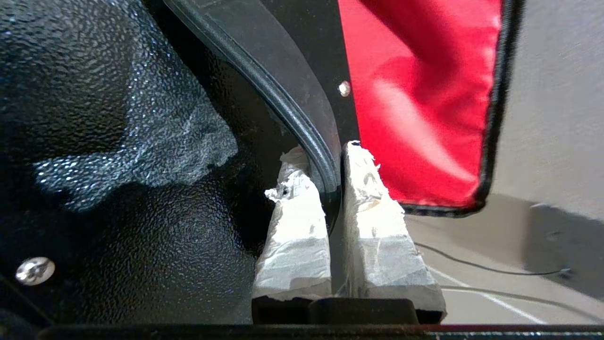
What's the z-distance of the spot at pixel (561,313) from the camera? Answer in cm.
approx. 43.0 centimeters
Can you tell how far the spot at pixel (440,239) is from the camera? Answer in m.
approx. 0.482 meters
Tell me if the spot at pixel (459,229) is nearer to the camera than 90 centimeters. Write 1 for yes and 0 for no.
1
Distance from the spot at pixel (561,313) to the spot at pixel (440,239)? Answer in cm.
approx. 18.7 centimeters
